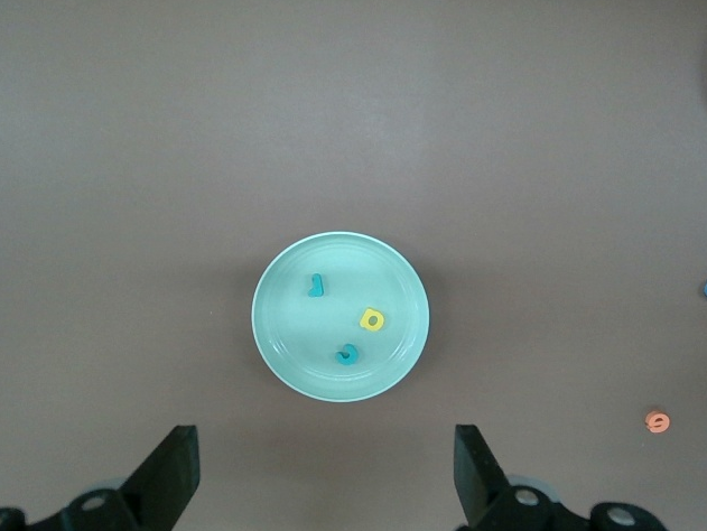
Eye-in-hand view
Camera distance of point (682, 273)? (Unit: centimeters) I'd say 50.1 centimeters.
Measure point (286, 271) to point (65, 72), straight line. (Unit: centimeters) It comes to 31.6 centimeters.
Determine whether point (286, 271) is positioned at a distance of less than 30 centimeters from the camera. No
